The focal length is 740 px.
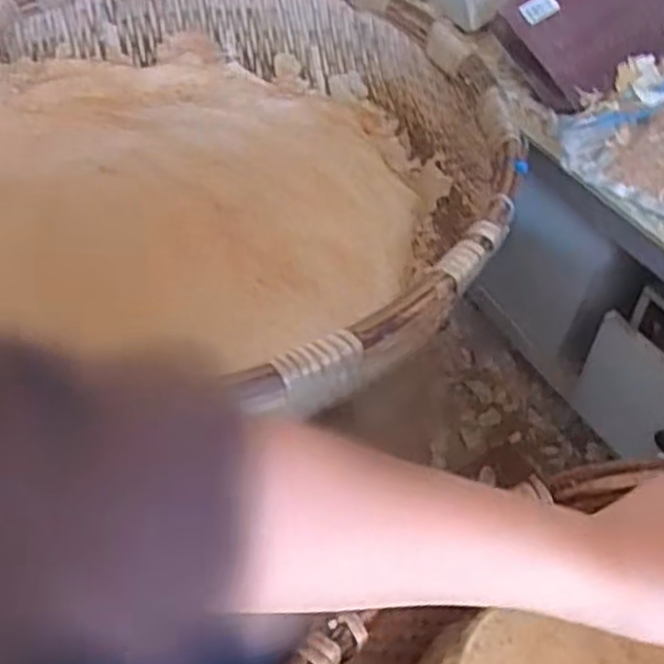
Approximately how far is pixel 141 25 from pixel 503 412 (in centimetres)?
74.1

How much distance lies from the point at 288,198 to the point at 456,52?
252mm

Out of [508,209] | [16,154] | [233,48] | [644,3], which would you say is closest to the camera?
[508,209]

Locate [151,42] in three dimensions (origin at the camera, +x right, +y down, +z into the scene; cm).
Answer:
(-25.8, -41.4, 100.8)

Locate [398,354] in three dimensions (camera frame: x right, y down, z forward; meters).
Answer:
(0.052, 0.016, 0.588)

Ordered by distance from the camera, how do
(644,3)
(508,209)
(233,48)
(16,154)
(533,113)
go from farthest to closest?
1. (233,48)
2. (16,154)
3. (533,113)
4. (644,3)
5. (508,209)

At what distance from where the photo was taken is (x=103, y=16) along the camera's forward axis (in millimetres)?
987

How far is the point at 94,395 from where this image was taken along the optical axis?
0.248 metres

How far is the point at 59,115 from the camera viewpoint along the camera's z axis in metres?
0.944

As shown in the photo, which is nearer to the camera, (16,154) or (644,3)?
(644,3)

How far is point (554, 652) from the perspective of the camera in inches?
17.74

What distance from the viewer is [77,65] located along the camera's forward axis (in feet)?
3.215

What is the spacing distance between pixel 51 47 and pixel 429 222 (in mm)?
584

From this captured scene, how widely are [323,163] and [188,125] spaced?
0.209 metres

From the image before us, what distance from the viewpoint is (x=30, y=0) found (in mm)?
916

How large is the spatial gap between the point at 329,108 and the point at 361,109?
1.78 inches

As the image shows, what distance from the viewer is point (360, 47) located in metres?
0.941

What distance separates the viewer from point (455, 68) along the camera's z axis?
0.806m

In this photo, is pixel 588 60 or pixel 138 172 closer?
pixel 588 60

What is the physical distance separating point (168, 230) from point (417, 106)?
345 mm

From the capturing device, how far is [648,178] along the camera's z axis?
0.709 m

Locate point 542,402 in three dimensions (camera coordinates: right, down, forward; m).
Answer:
(0.293, 0.094, 1.052)

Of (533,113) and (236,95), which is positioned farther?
(236,95)
